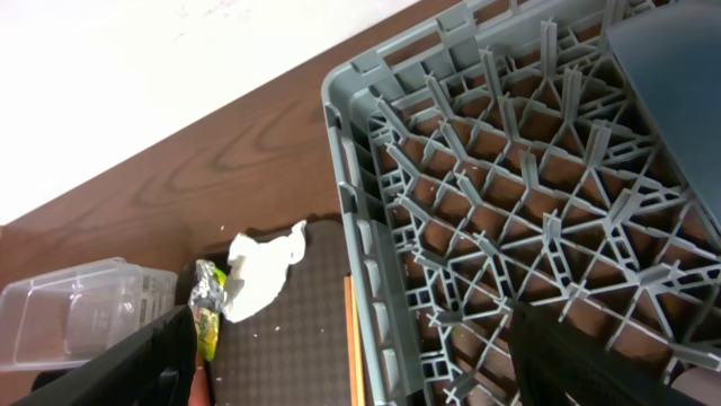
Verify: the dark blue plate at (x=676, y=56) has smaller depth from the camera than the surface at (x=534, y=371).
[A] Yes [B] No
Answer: [B]
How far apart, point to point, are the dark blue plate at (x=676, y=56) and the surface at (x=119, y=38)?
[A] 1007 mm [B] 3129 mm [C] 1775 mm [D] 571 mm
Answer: [D]
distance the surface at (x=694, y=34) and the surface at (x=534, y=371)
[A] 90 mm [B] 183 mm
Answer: [B]
